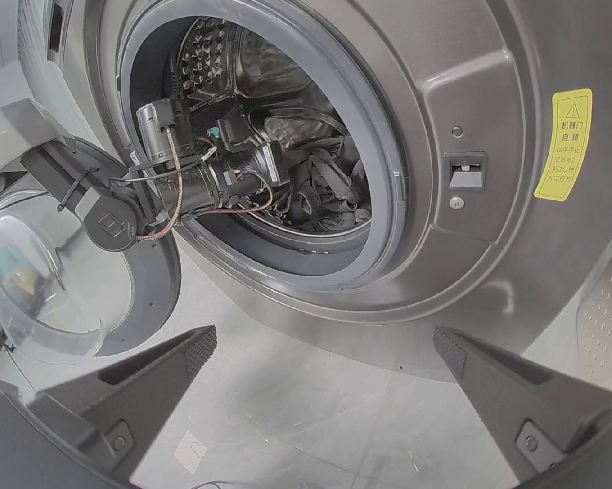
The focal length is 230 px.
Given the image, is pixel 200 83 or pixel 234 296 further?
pixel 234 296

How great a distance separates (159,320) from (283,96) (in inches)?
20.20

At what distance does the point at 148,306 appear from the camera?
1.268 ft

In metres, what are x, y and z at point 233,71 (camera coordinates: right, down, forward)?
(-0.166, -0.375, 0.416)

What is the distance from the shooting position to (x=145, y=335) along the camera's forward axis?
41.6cm

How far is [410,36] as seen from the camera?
67 mm

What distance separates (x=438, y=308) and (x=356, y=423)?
1.204 ft

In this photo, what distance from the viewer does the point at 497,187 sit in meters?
0.096

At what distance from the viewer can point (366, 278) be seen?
22.3 centimetres

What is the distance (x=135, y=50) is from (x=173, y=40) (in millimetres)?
49

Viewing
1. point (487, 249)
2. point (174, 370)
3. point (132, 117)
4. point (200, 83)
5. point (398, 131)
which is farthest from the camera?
point (200, 83)

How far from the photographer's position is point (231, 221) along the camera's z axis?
1.201ft

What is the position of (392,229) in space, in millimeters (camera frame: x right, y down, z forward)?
(60, -10, 155)

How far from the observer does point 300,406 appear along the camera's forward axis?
1.551 ft

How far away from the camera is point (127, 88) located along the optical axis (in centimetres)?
16.6

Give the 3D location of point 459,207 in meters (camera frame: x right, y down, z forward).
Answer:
(0.089, -0.020, 0.118)

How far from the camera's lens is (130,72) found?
0.148m

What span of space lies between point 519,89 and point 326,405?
57.1 centimetres

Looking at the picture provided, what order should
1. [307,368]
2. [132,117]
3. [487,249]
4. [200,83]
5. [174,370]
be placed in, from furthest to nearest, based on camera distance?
1. [307,368]
2. [200,83]
3. [132,117]
4. [487,249]
5. [174,370]

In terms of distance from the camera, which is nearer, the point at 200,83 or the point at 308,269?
the point at 308,269

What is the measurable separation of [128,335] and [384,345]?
476mm

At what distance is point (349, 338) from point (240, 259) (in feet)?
0.737

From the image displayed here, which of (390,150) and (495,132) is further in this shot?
(390,150)
